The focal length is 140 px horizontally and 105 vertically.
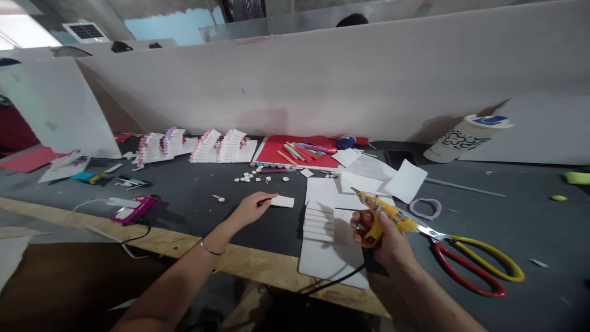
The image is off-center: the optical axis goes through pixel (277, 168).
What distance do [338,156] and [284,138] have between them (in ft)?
0.82

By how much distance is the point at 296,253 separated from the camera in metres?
0.32

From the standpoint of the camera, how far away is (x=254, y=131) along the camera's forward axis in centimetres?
66.7

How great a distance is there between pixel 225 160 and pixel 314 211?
408 mm

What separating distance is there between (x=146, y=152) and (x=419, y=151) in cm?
109.1

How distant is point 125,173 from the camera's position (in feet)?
1.94

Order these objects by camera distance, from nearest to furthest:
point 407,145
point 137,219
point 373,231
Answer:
point 373,231, point 137,219, point 407,145

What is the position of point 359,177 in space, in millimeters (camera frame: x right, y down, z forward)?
(238, 35, 419)

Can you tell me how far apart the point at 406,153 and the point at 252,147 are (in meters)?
0.59

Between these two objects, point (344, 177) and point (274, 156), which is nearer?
point (344, 177)

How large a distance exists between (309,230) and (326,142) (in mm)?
435

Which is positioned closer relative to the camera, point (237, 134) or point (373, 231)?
point (373, 231)

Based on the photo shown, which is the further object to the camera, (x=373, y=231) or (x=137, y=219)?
(x=137, y=219)

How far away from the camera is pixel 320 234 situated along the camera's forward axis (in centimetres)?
32.7

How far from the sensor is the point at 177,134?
674 mm

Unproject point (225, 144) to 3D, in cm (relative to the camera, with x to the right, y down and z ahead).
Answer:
(-20.8, -12.7, 58.8)

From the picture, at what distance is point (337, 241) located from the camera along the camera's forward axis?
12.89 inches

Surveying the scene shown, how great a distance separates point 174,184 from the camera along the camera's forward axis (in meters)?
0.52

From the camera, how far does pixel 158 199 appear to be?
0.48m

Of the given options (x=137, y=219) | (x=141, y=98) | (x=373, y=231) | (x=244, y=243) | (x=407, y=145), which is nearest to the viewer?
(x=373, y=231)

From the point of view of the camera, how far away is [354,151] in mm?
538

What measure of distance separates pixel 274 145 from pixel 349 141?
289 millimetres

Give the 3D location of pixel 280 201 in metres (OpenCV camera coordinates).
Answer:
(0.009, 0.120, 0.398)
